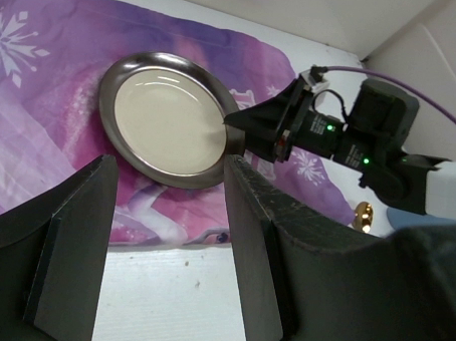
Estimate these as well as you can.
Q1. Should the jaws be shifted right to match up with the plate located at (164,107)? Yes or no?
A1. No.

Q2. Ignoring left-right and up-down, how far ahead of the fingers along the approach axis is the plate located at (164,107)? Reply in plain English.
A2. The remaining forward travel before the fingers are even with the plate located at (164,107) is 0.291 meters.

